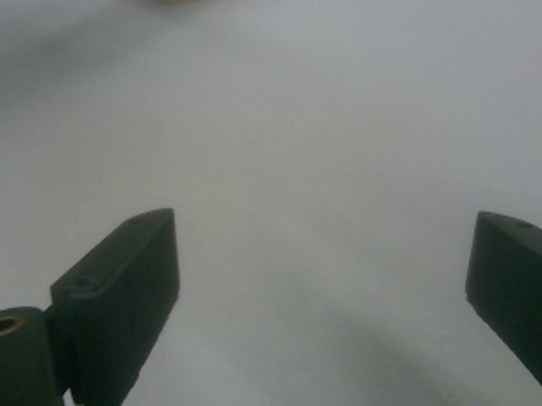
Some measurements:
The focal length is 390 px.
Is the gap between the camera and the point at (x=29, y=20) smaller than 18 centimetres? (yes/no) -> no
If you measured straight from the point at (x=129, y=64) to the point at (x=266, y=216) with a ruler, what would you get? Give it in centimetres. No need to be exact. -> 19 centimetres
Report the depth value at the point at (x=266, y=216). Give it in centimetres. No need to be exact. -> 18 centimetres
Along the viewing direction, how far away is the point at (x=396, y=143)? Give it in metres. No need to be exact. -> 0.20 metres
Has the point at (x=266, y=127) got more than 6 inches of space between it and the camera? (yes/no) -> yes
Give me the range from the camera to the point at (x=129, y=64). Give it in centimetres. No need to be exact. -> 29 centimetres
